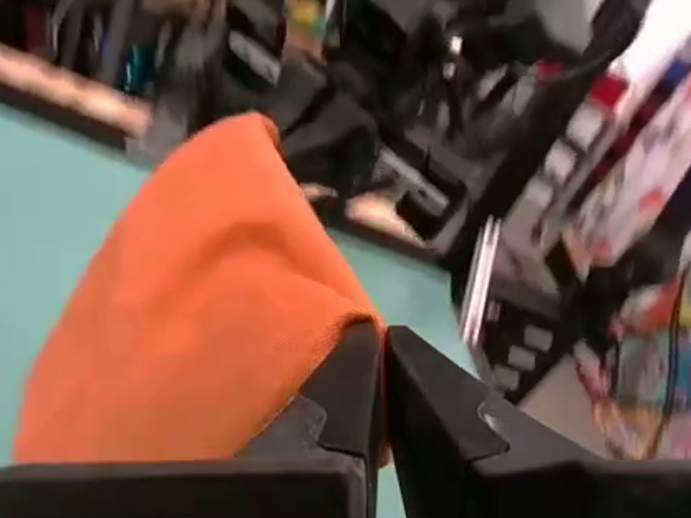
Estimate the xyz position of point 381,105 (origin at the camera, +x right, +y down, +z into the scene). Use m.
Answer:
(0.022, -0.096, 0.334)

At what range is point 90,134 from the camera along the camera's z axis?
66.0 cm

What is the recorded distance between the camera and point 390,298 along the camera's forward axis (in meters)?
0.655

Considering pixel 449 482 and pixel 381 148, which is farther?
pixel 381 148

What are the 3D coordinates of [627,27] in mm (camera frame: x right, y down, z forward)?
(300, -247, 574)

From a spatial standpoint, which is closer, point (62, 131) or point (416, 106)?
point (416, 106)

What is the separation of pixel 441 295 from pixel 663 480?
27.31 inches

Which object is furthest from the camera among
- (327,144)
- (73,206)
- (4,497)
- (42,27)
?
(42,27)

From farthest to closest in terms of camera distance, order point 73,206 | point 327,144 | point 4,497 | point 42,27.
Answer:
point 42,27 > point 73,206 > point 327,144 > point 4,497

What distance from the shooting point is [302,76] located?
32.9 centimetres

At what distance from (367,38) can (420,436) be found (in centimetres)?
28.4

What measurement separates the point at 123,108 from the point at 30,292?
422 mm

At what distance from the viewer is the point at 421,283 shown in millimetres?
722

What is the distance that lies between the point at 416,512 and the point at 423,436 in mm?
14

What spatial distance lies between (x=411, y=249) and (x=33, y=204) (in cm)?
46.5

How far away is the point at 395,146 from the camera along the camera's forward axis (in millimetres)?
339

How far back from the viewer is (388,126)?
33.8 centimetres

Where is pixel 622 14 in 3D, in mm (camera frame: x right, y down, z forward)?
(292, -259, 570)

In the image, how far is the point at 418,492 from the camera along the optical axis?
79 mm

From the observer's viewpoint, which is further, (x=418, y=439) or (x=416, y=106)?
(x=416, y=106)

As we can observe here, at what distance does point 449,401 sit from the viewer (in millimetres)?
73

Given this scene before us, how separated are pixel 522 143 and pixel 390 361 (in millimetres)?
604

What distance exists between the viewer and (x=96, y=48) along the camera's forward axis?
6.464 feet
